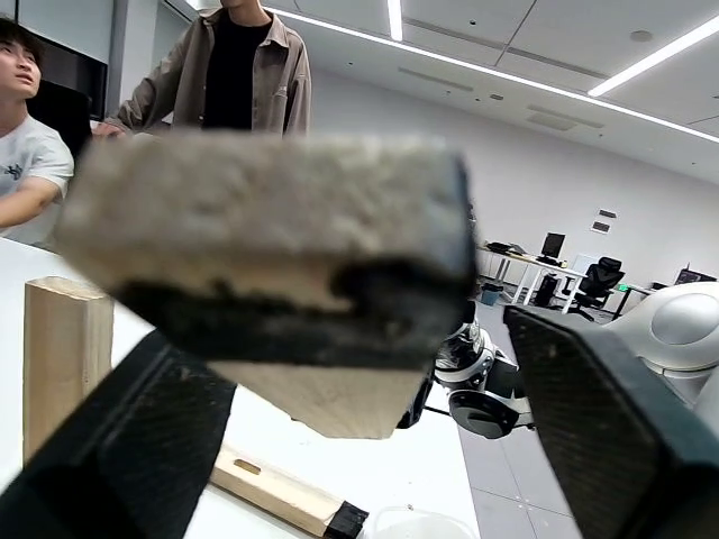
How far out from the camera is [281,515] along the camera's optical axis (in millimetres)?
315

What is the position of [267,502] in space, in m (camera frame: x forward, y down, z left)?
(0.317, 0.197, 0.093)

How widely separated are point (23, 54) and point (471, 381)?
1.364m

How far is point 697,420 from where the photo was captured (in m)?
0.048

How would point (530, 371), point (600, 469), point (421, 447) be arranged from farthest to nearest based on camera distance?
point (421, 447)
point (530, 371)
point (600, 469)

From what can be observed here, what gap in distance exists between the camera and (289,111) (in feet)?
3.323

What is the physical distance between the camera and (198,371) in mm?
66

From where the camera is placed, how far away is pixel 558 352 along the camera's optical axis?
0.226 ft

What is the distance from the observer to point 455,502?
39.0cm

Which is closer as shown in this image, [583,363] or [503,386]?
[583,363]

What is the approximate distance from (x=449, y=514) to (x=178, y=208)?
43.6 cm

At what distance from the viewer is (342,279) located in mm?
36

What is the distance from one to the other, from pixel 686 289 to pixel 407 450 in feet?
1.126

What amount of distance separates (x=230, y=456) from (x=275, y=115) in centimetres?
94.6

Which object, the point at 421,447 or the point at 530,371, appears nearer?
the point at 530,371

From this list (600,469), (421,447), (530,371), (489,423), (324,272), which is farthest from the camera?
(421,447)

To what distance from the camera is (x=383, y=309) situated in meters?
0.040

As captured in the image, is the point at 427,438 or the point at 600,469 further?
the point at 427,438

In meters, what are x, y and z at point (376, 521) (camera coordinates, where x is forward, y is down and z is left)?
(0.342, 0.232, -0.009)

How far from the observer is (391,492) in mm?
380

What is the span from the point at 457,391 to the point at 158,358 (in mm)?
295

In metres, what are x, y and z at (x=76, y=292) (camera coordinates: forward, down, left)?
(0.167, 0.001, 0.143)

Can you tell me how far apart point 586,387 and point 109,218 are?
74 millimetres
